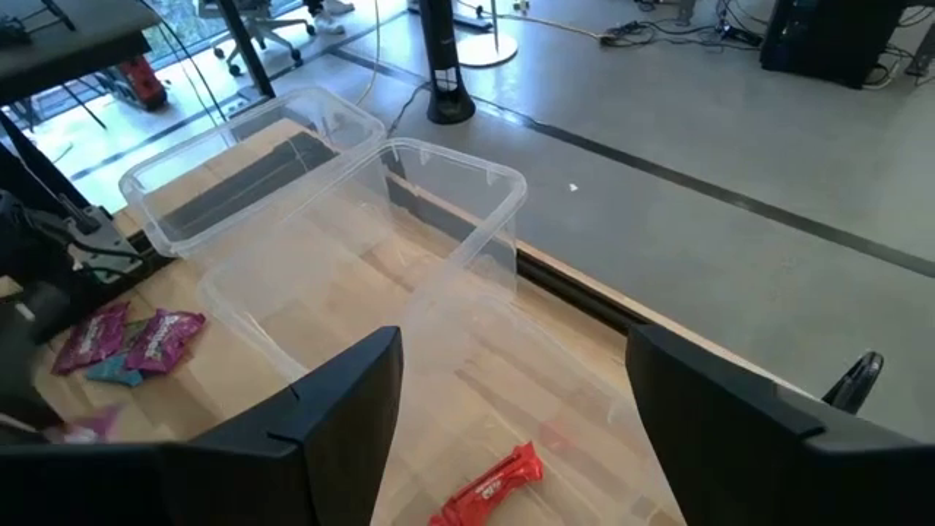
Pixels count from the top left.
Quick one: depth of the red candy at x=469, y=506?
(A) 382 millimeters
(B) 183 millimeters
(C) 1669 millimeters
(D) 799 millimeters
=> A
Quick one: depth of the purple pack at x=157, y=349?
(A) 522 millimeters
(B) 787 millimeters
=> A
the purple pack at x=157, y=349, width
(A) 179 millimeters
(B) 272 millimeters
(C) 117 millimeters
(D) 77 millimeters
=> D
